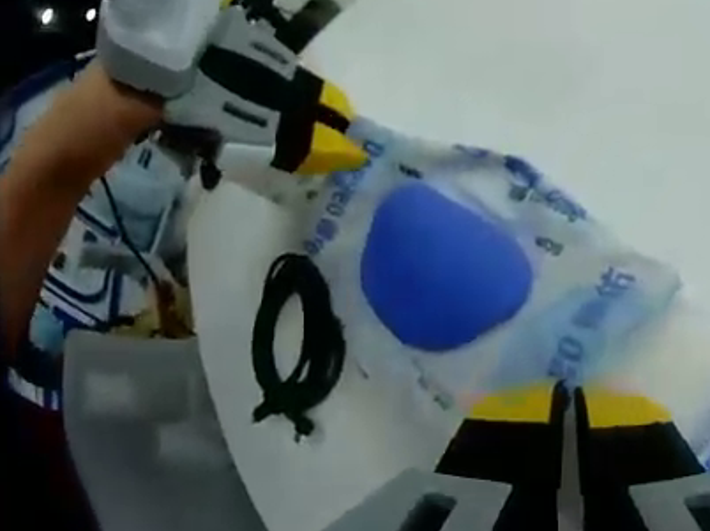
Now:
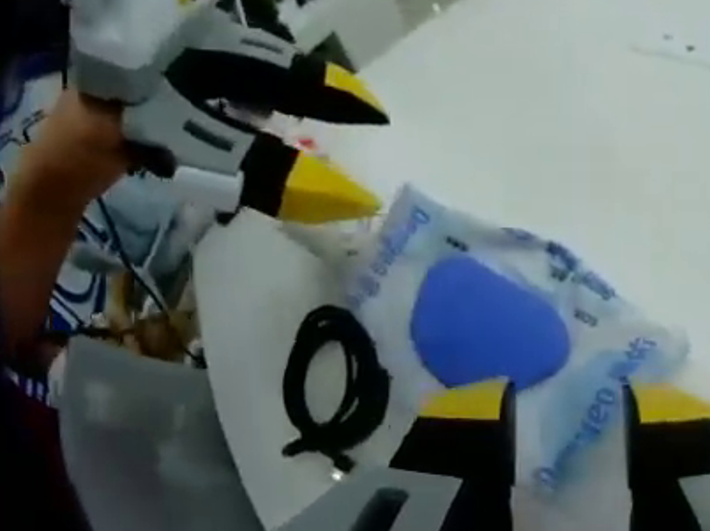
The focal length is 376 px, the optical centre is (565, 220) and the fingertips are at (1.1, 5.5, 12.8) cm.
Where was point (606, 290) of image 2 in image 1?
[574, 210]
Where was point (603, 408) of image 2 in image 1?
[565, 363]
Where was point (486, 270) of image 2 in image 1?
[440, 198]
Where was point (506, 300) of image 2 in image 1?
[461, 232]
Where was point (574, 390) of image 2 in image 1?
[535, 337]
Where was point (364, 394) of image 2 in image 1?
[319, 347]
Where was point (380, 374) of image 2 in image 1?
[335, 325]
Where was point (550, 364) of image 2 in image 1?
[508, 304]
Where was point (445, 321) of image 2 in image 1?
[398, 261]
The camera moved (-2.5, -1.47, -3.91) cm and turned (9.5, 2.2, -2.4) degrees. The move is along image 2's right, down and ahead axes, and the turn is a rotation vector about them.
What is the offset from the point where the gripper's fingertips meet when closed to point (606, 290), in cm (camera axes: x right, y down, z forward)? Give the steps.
Same point in image 1: (574, 210)
Lens distortion: small
With the camera's turn undone = (574, 210) rotated by (-9.5, -2.2, 2.4) degrees = (559, 273)
Disparity in x = 559 - 606 = -47 px
Pixels from centre = 559 - 565 = -6 px
Depth = (focal length × move right - pixels from centre × move ahead) / disparity = (376 × (-2.5) - (-6) × (-3.91)) / (-47) = (-940 - 23.46) / (-47) = -963.46 / (-47) = 20.5 cm
Right of the camera = (x - centre x) × depth / focal length = (606 - 565) × 20.5 / 376 = 2.2 cm
Down from the camera = (y - centre y) × depth / focal length = (290 - 220) × 20.5 / 376 = 3.8 cm
Offset = (right, down, depth) - fingertips = (2.2, 3.8, 20.5) - (1.1, 5.5, 12.8) = (1.1, -1.7, 7.7) cm
Would the fingertips close on that exact spot? no
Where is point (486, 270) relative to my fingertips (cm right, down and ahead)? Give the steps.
Same point in image 1: (440, 198)
Lens distortion: small
With the camera's turn undone = (440, 198) rotated by (-9.5, -2.2, 2.4) degrees = (423, 255)
Disparity in x = 423 - 486 = -63 px
Pixels from centre = 423 - 565 = -142 px
Depth = (focal length × move right - pixels from centre × move ahead) / disparity = (376 × (-2.5) - (-142) × (-3.91)) / (-63) = (-940 - 555.22) / (-63) = -1495.22 / (-63) = 23.7 cm
Right of the camera ≈ -5.1 cm
Down from the camera ≈ 3.3 cm
Offset = (right, down, depth) - fingertips = (-5.1, 3.3, 23.7) - (1.1, 5.5, 12.8) = (-6.2, -2.2, 10.9) cm
Would the fingertips close on that exact spot? no
